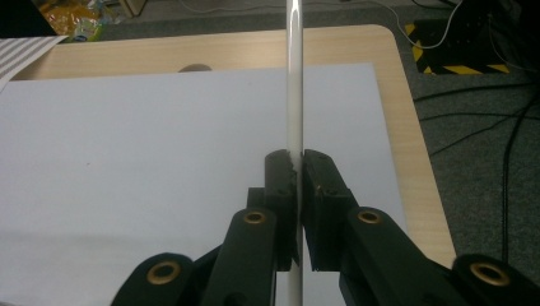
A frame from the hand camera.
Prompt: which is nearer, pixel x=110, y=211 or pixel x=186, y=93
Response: pixel x=110, y=211

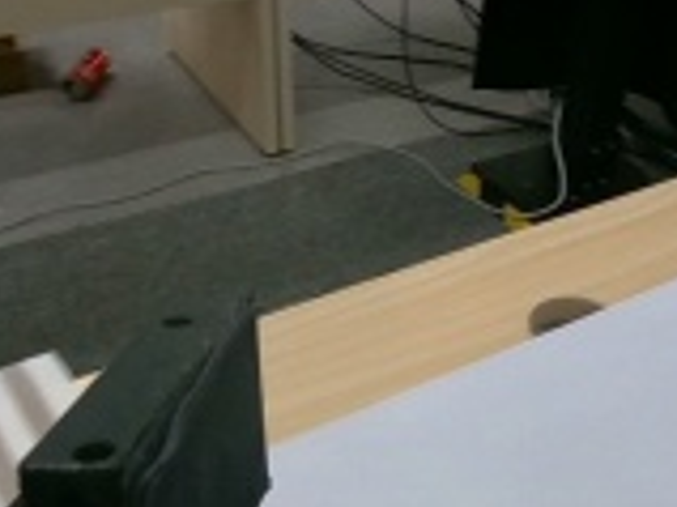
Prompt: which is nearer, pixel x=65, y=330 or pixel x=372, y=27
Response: pixel x=65, y=330

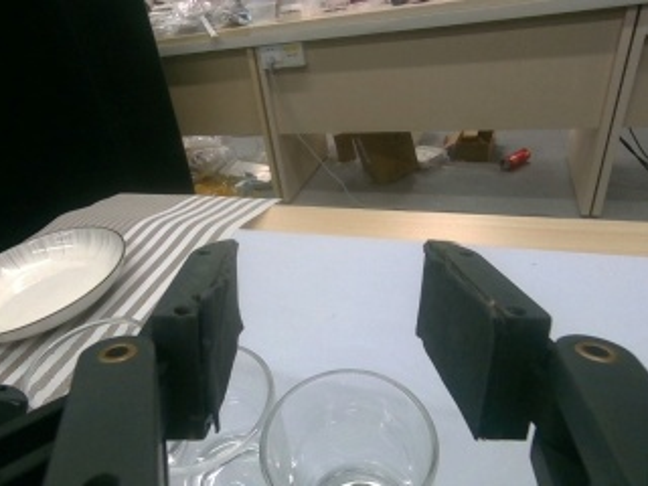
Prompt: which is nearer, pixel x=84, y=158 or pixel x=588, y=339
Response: pixel x=588, y=339

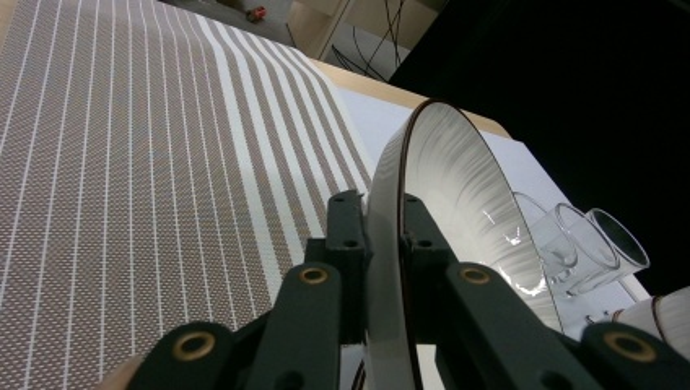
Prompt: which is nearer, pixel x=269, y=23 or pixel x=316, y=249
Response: pixel x=316, y=249

